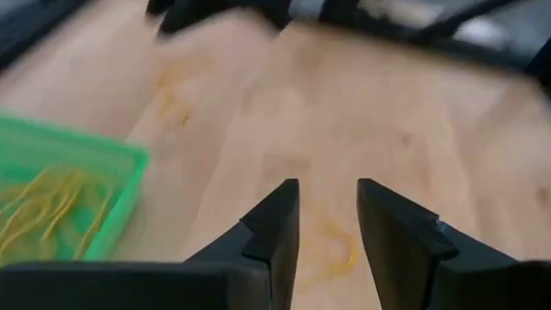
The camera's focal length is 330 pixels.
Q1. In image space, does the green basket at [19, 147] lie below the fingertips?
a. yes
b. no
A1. b

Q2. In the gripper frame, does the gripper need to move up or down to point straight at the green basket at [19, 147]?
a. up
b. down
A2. b

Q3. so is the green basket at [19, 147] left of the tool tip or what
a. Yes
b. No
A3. a

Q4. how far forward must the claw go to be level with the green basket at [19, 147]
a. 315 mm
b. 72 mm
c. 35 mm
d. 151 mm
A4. d

